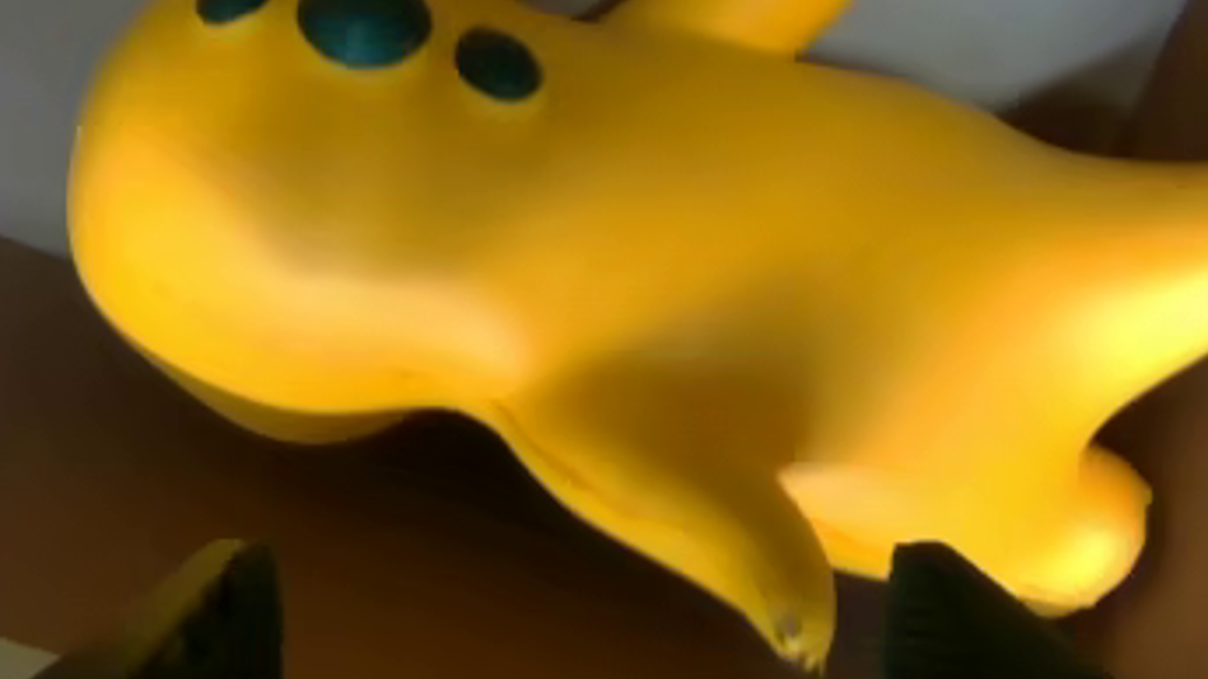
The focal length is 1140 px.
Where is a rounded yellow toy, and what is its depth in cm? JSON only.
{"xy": [800, 306], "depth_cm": 12.4}
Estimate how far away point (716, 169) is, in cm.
12.6
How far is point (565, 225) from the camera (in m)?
0.123
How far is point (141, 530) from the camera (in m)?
0.139
